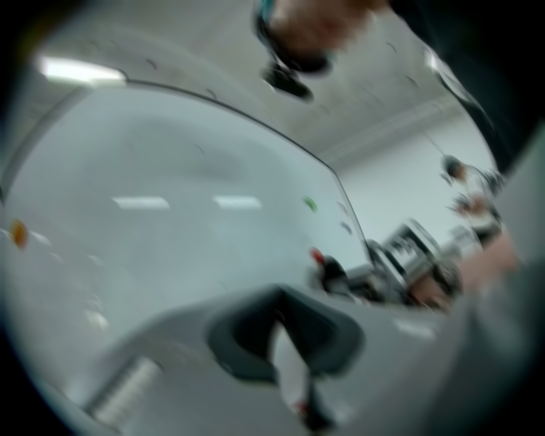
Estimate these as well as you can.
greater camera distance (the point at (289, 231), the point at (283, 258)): point at (289, 231)
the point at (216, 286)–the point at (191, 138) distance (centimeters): 27.8
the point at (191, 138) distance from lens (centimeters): 20.9
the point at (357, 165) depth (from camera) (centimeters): 214.4
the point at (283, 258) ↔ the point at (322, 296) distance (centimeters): 15.5
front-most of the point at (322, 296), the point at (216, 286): point at (322, 296)
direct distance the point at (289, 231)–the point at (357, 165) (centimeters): 268.3
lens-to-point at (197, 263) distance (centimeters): 14.4
